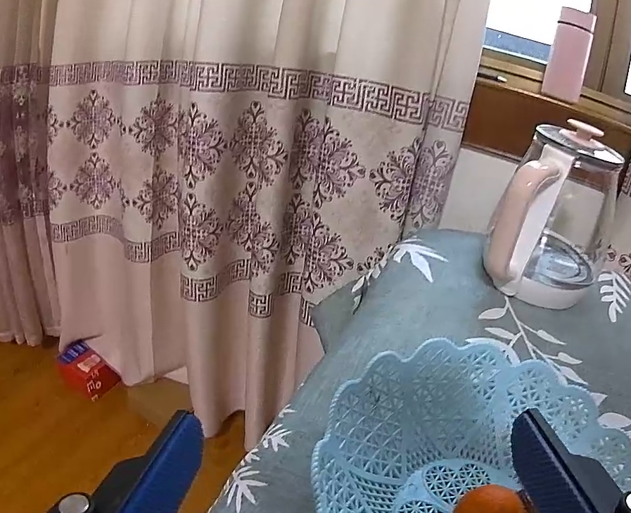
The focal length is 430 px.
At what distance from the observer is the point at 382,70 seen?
0.592 metres

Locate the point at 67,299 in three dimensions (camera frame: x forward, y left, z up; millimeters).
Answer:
(1076, 705, -104)

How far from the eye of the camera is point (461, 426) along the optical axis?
0.255 m

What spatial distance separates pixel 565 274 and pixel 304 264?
1.503 feet

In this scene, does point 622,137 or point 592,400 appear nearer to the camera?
point 592,400

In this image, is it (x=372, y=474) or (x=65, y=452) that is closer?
(x=372, y=474)

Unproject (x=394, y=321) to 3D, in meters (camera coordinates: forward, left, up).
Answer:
(0.368, -0.069, -0.057)

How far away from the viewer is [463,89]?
596mm

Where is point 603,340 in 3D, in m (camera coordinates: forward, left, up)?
(0.385, -0.310, -0.085)

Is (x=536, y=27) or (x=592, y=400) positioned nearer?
(x=592, y=400)

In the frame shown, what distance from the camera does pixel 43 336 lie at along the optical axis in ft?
4.213

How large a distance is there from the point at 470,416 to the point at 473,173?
1.648ft

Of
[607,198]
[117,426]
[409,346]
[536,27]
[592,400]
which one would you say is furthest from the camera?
[117,426]

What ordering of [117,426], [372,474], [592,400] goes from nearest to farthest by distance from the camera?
[372,474] < [592,400] < [117,426]

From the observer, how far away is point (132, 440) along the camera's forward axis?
101.2 cm

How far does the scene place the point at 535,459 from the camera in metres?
0.085

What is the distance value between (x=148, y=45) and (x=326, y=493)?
34.03 inches

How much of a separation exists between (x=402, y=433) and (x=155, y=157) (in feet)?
2.645

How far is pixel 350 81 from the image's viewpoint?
0.620m

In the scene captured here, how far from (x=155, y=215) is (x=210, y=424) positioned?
51.8cm

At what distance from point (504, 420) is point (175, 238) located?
2.830 ft

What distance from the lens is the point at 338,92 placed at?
0.637 meters

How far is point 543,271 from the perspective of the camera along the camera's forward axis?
43.7cm
